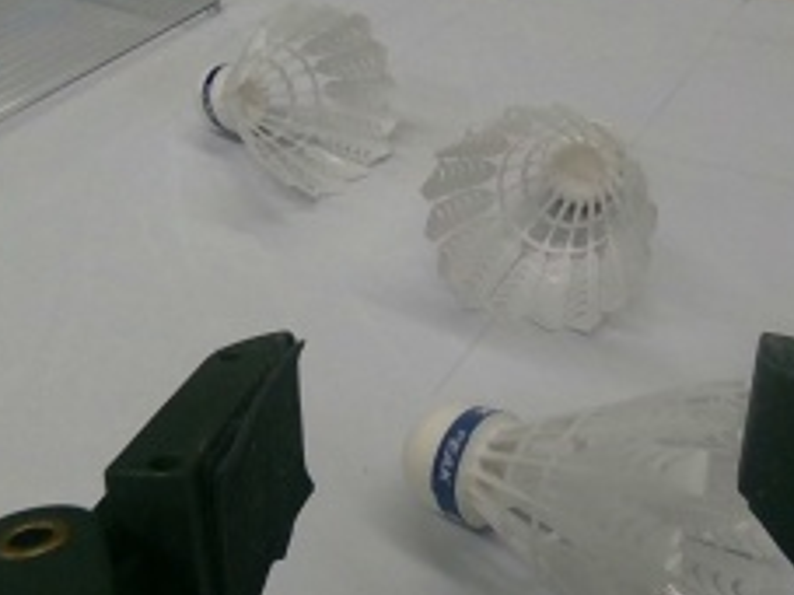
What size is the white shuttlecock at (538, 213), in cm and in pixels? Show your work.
Real size ≈ 6.0 cm
Edges: (511, 314), (567, 108)
Size in pixels = √((567 − 511)² + (314 − 108)²) = 213 px
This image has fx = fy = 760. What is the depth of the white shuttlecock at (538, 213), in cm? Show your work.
Distance from the camera = focal length × real size ÷ size in pixels = 760 × 6.0 ÷ 213 = 21.4 cm
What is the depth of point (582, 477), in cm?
13.4
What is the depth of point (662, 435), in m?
0.13
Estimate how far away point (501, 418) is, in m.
0.16
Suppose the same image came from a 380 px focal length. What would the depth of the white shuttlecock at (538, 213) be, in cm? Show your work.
Distance from the camera = focal length × real size ÷ size in pixels = 380 × 6.0 ÷ 213 = 10.7 cm
